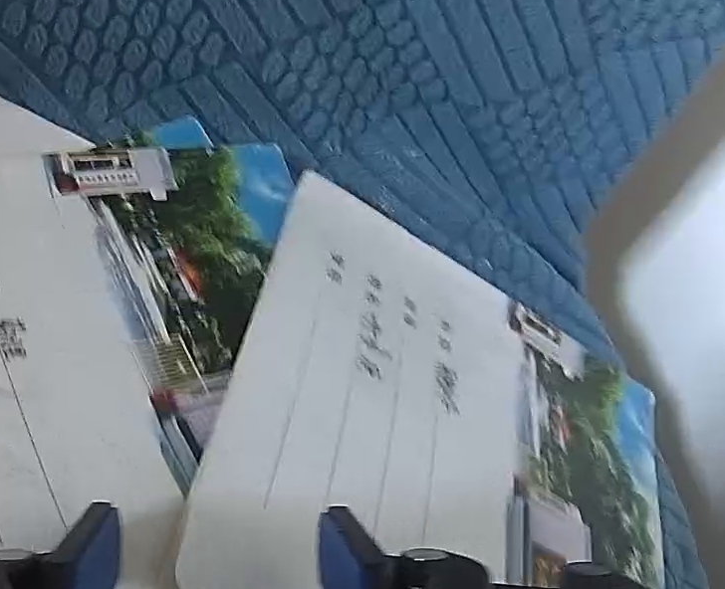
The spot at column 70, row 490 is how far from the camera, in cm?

Close to 16.0 cm.

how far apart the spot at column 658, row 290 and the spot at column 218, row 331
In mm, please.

Straight line: 307 mm.

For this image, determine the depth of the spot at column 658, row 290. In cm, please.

42.6 cm or so.

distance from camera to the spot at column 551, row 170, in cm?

Roughly 31.0 cm from the viewpoint.

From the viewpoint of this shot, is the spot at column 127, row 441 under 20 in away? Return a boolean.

True

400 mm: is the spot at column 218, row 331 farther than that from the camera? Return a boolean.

False

